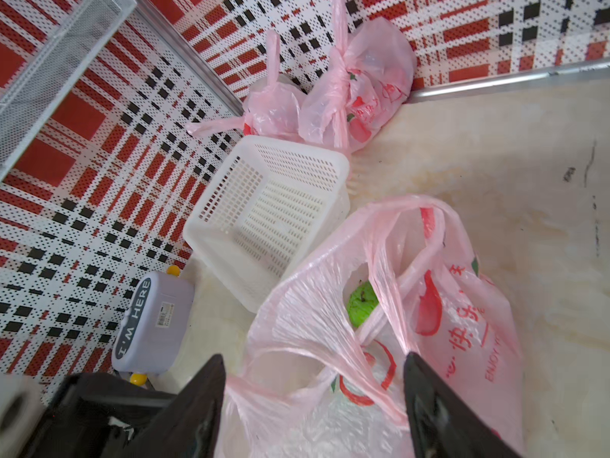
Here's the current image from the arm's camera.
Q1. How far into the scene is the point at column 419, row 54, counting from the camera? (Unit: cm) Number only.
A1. 46.4

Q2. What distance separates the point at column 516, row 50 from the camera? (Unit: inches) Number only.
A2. 15.5

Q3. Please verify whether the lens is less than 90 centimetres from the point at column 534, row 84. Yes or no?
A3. Yes

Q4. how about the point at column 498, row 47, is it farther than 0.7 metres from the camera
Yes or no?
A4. No

